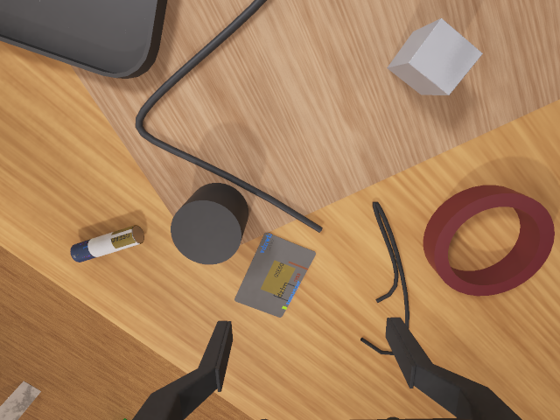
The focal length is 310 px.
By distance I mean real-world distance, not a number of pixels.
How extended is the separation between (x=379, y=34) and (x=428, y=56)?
5.4 cm

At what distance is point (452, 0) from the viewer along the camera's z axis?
8.75 inches

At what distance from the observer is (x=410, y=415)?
0.375 metres

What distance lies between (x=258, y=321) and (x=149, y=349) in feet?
4.024

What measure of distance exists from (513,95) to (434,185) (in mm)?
88

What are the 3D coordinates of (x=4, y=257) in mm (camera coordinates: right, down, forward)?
(-1048, 182, 1176)

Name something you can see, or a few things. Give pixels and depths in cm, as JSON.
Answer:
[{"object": "cylinder", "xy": [210, 224], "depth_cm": 23.7}, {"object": "battery", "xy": [107, 243], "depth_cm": 28.0}, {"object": "card", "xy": [274, 275], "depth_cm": 30.7}, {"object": "block", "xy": [434, 59], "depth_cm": 19.5}]

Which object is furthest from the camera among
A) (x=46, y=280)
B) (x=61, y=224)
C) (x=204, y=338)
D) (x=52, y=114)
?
(x=46, y=280)

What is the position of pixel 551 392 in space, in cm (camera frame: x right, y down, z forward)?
(31.4, 21.1, 35.7)

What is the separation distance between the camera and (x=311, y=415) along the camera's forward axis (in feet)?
1.244

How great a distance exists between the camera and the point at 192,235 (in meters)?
0.241

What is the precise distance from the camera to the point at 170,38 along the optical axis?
235 millimetres

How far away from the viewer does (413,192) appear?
0.275 m

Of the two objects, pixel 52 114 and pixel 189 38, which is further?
pixel 52 114

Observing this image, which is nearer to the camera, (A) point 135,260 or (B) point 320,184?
(B) point 320,184

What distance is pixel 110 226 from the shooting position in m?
0.294

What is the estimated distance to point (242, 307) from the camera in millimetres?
324

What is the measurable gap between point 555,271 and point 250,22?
35.9 cm
